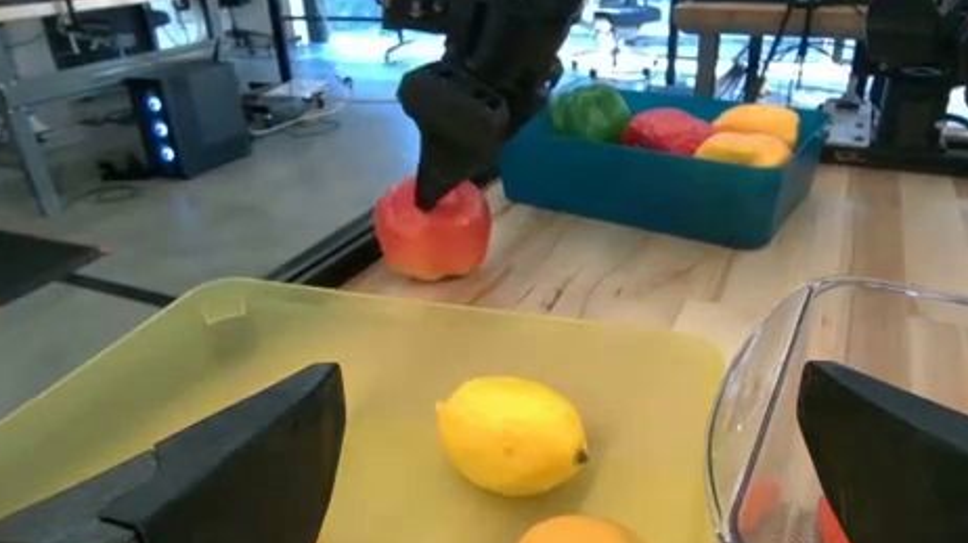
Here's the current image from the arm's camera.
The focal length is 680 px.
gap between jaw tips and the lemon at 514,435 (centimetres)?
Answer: 16.9 centimetres
